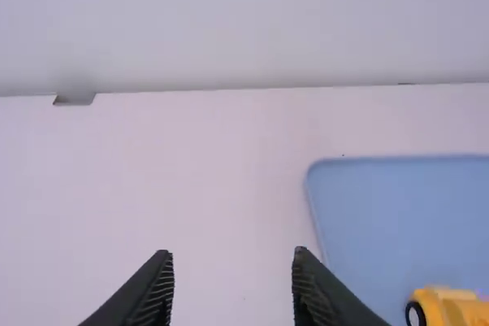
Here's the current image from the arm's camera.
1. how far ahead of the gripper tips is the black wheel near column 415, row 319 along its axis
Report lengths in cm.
11.2 cm
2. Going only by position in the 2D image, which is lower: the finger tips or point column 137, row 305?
point column 137, row 305
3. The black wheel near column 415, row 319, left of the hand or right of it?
right
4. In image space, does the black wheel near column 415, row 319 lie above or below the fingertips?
below
